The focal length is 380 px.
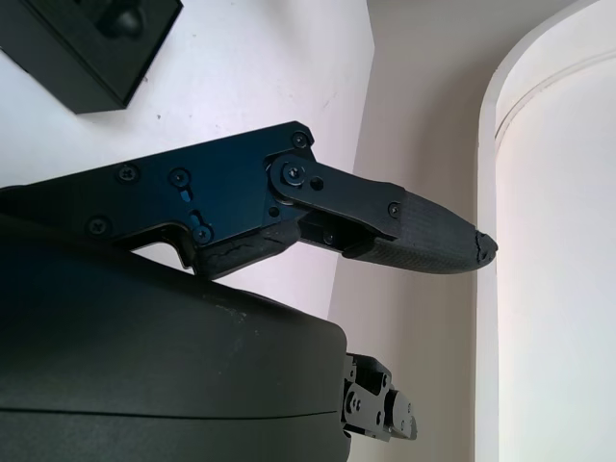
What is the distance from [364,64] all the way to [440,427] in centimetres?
62.8

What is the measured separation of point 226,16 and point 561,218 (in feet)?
2.00

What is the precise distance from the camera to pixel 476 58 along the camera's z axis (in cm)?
76.3

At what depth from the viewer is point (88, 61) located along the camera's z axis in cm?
17.6

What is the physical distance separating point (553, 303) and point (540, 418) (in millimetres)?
177

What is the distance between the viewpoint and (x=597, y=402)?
547 mm

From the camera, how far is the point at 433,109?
77.5 centimetres

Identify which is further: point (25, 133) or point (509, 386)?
point (509, 386)

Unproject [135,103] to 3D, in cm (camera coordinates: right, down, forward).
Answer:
(-12.3, -8.7, 25.5)

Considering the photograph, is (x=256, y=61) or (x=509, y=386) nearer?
(x=256, y=61)

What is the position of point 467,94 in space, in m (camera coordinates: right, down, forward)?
(0.301, -0.273, 0.749)

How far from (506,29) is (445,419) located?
2.420ft

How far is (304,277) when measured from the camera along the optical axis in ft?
1.87

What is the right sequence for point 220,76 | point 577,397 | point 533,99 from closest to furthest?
point 220,76, point 577,397, point 533,99

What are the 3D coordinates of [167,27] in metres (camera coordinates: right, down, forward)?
(-0.085, -0.118, 0.216)

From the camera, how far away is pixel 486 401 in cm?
53.7

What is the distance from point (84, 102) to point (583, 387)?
704 mm

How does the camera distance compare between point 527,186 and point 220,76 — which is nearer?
point 220,76

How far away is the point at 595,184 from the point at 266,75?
0.58m

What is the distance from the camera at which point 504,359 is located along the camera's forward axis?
2.007ft

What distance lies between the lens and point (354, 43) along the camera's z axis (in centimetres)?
64.3

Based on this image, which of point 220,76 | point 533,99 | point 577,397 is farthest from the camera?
point 533,99

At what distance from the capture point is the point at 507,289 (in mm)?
638
